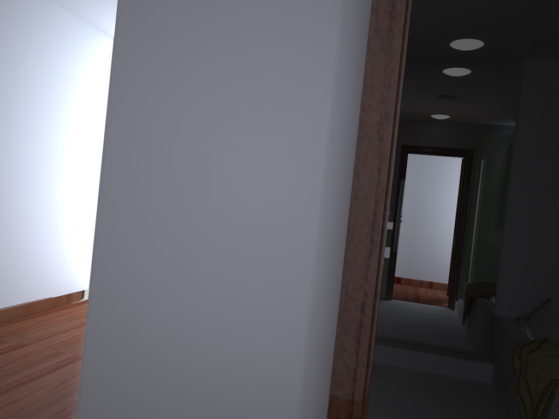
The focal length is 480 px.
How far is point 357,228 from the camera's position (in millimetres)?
1165

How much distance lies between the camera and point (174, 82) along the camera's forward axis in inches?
53.1

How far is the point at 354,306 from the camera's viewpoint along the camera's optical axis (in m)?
1.17

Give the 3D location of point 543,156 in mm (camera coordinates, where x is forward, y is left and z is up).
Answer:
(3512, -1918, 386)

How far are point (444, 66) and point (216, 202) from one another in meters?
2.95

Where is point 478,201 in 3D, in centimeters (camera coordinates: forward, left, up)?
(360, -148, 6)

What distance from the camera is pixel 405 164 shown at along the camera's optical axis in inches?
147

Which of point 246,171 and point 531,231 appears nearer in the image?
point 246,171

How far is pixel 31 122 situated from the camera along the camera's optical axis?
12.1ft

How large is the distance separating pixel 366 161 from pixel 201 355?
0.68 m

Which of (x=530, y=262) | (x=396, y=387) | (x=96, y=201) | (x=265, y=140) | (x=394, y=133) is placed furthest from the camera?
(x=96, y=201)

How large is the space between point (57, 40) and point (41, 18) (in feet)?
0.69

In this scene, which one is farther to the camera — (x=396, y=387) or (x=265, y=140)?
(x=396, y=387)

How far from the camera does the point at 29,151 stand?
145 inches

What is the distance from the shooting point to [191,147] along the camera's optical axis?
1.33 metres

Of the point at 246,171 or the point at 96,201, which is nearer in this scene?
the point at 246,171

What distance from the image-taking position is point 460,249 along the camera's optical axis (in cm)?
363

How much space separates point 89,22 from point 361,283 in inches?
155

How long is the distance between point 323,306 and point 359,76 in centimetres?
59

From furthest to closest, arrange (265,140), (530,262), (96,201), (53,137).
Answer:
(96,201) → (53,137) → (530,262) → (265,140)

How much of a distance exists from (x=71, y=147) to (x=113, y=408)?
323 centimetres

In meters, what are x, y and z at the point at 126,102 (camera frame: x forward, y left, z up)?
(1.38, 0.44, 0.31)

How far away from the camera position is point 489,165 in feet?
11.8
